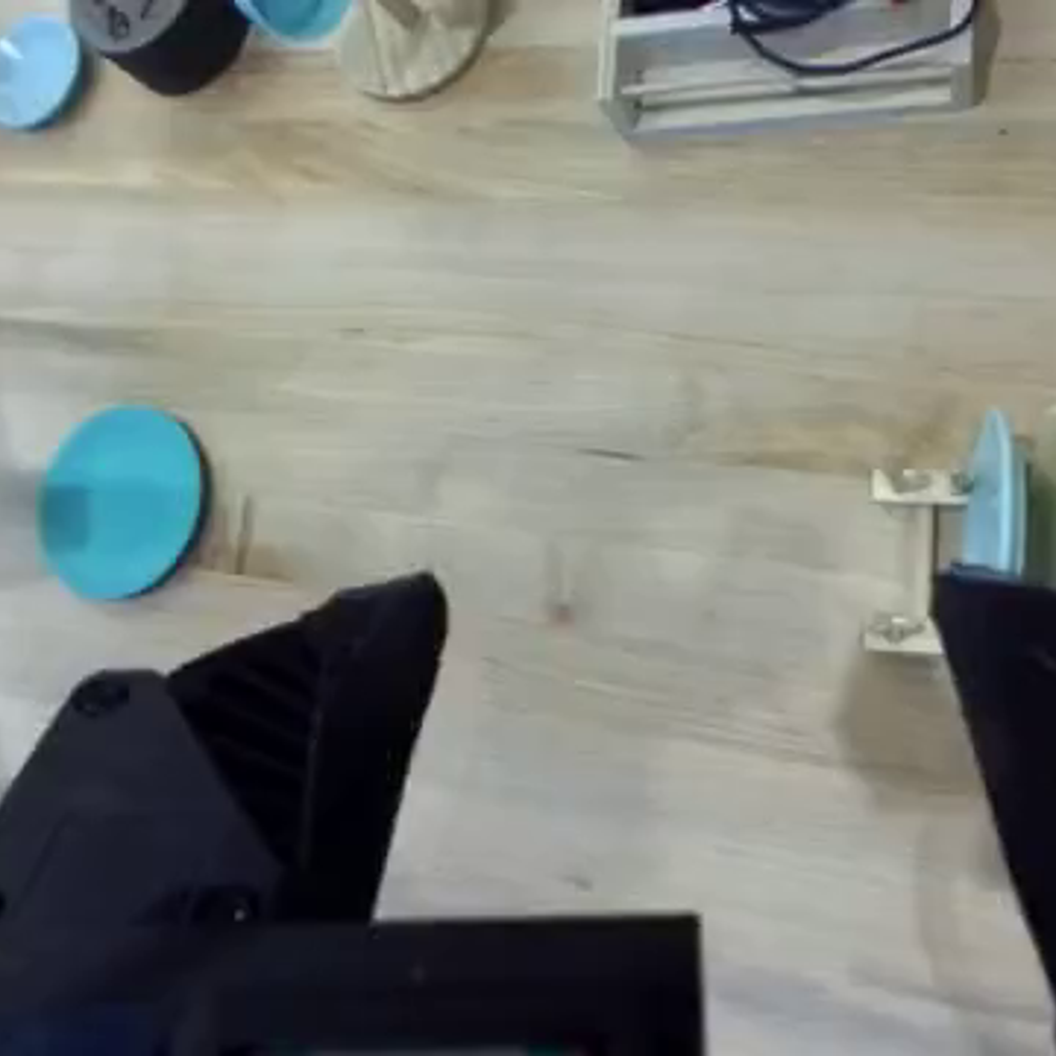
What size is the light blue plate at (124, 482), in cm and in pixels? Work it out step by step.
Real span ≈ 11.3 cm
Edge pixels: (123, 409), (123, 596)
Span in the image = 596 − 409 = 187 px
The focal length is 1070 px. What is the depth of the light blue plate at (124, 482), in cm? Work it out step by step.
Depth = focal length × real span / span in the image = 1070 × 11.3 / 187 = 64.7 cm
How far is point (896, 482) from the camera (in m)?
0.49
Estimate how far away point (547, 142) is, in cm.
59.4
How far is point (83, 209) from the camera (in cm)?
68.3
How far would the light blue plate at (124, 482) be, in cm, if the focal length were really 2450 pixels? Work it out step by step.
Depth = focal length × real span / span in the image = 2450 × 11.3 / 187 = 148.0 cm
